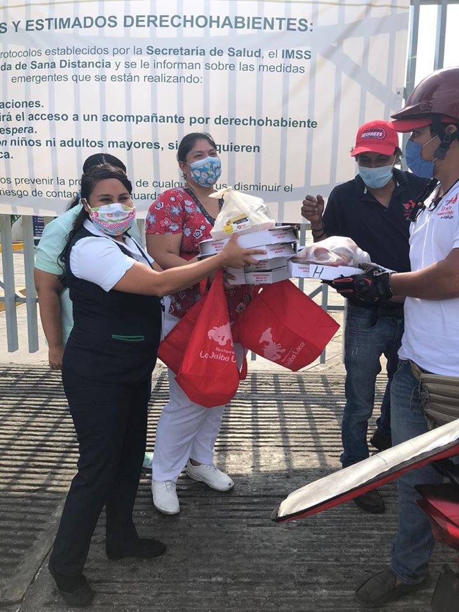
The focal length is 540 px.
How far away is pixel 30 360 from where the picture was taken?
5.55 meters

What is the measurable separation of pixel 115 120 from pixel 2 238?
1.58m

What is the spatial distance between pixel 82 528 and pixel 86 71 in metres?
3.33

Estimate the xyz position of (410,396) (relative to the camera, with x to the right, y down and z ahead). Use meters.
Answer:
(0.73, 0.37, 2.17)

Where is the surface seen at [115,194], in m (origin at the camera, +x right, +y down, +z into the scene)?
(-0.48, -0.47, 2.29)

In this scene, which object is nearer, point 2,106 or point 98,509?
point 98,509

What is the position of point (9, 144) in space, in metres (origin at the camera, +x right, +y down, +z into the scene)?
(-1.77, -1.30, 4.33)

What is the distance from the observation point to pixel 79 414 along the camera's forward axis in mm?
2287

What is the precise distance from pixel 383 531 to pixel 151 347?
5.26ft

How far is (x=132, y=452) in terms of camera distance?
257cm

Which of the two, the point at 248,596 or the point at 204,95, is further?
the point at 204,95

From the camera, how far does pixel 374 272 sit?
214cm

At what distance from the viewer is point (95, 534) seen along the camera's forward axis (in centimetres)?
282

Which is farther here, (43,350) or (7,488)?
(43,350)

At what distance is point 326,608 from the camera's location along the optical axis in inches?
91.0

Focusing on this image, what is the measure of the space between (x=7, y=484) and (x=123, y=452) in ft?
3.87

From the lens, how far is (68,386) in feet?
7.54

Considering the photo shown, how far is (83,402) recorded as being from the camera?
227 cm

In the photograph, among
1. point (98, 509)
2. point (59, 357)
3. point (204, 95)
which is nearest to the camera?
point (98, 509)

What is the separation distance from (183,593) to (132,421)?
2.57ft

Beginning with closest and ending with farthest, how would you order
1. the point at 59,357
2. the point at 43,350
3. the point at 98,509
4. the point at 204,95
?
the point at 98,509 < the point at 59,357 < the point at 204,95 < the point at 43,350

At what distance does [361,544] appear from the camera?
2740 mm

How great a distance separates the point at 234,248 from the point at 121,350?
0.64 meters
